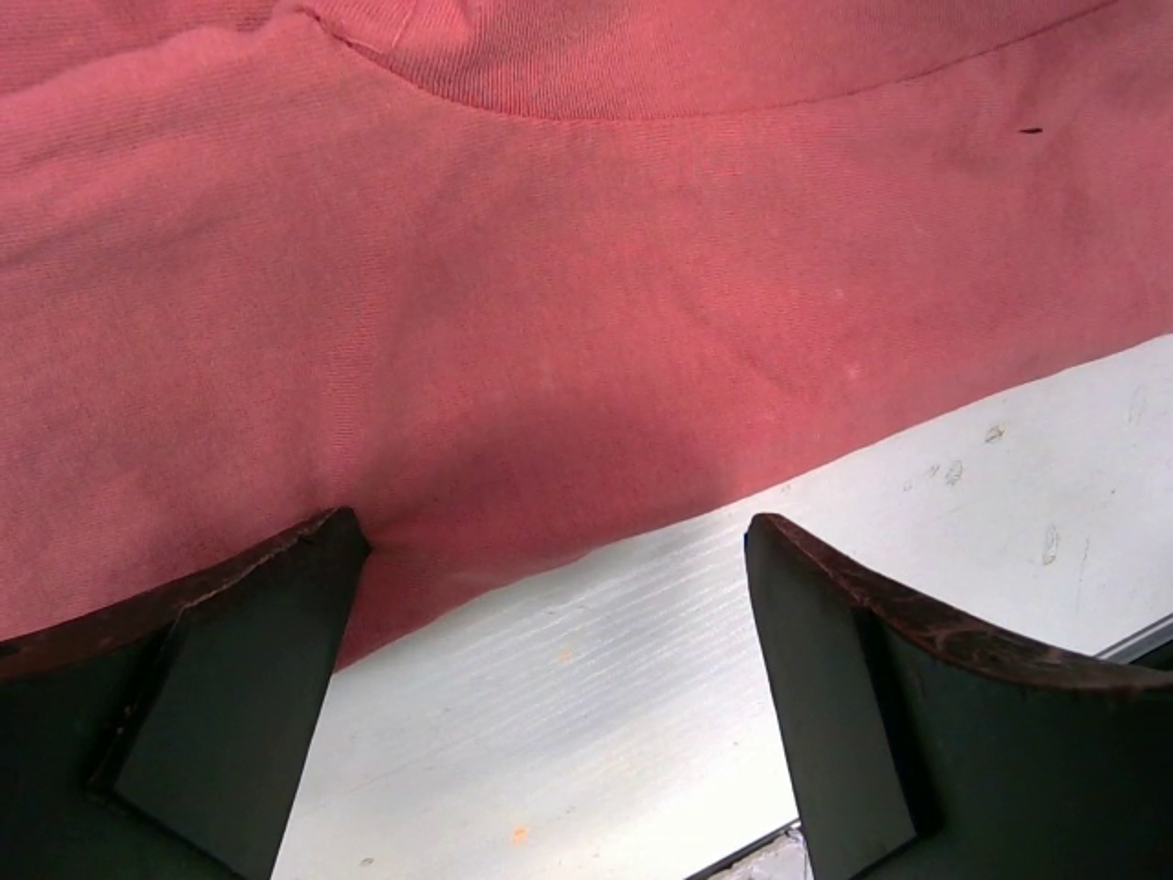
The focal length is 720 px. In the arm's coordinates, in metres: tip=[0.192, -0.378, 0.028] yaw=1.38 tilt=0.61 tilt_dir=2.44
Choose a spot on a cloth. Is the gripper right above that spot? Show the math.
Cloth: pixel (519, 279)
Spot straight below the gripper: (539, 517)
Offset right in the picture ~ -0.002 m
Offset up in the picture ~ 0.049 m
Picture right, in the arm's axes = (cos(yaw), sin(yaw)) = (cos(1.38), sin(1.38)) = (0.190, 0.982)
Picture up, in the arm's axes = (-sin(yaw), cos(yaw)) = (-0.982, 0.190)
Move = offset right * picture right + offset up * picture up = -0.002 * (0.190, 0.982) + 0.049 * (-0.982, 0.190) = (-0.048, 0.007) m
Target = tip + move = (0.192, -0.378) + (-0.048, 0.007) = (0.144, -0.371) m
Length of the move = sqrt((-0.048)**2 + 0.007**2) = 0.049 m
Lined up (within 0.02 m)? 0.049 >= 0.02, so no
